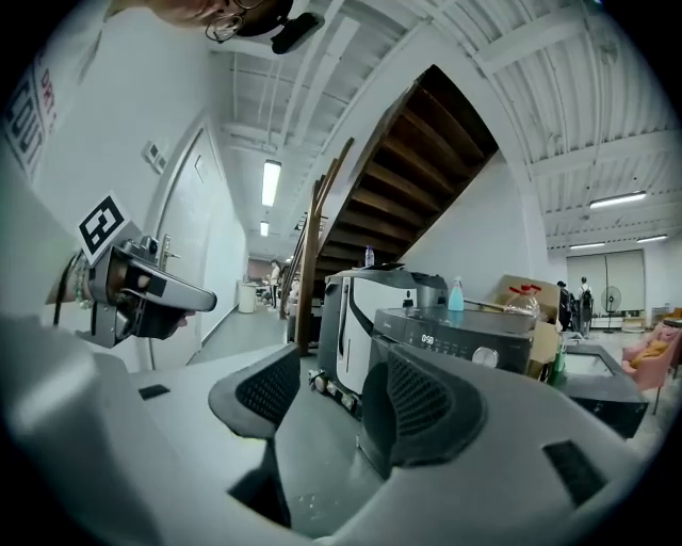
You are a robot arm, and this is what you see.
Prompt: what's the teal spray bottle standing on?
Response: It's on top of the dark grey appliance with the lit display and round knob.

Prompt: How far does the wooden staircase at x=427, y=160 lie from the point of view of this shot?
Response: Approximately 4.4 ft.

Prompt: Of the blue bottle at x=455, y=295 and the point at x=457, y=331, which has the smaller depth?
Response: The point at x=457, y=331.

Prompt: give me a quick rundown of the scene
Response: It's a fisheye view of a white-walled indoor space with a corridor and door on the left and a dark wooden staircase in the middle. Appliances with bottles on top sit in front of the stairs, and there's a pink chair and a standing fan off to the right. A person is partly visible at the left edge, near a handheld device with a square black-and-white marker, and the gripper's jaws are in the foreground.

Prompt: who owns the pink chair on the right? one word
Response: Unknown

